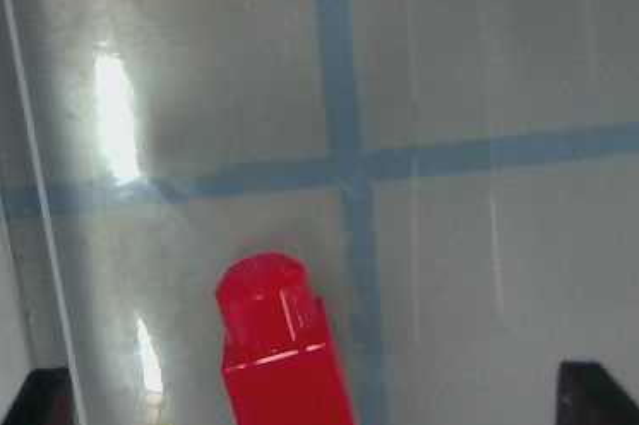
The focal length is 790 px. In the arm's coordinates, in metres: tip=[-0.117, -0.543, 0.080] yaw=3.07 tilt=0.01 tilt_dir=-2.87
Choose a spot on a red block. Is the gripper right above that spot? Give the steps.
Red block: at (280, 369)
Going straight down, the gripper lands at: (292, 286)
Offset right in the picture ~ -0.005 m
Offset up in the picture ~ -0.018 m
Picture right, in the arm's axes = (cos(yaw), sin(yaw)) = (cos(3.07), sin(3.07)) = (-0.997, 0.072)
Picture up, in the arm's axes = (-sin(yaw), cos(yaw)) = (-0.072, -0.997)
Move = offset right * picture right + offset up * picture up = -0.005 * (-0.997, 0.072) + (-0.018) * (-0.072, -0.997) = (0.006, 0.018) m
Goal = tip + move = (-0.117, -0.543) + (0.006, 0.018) = (-0.111, -0.525) m
Length of the move = sqrt(0.006**2 + 0.018**2) = 0.019 m
Lined up (within 0.02 m)? 0.019 < 0.02, so yes
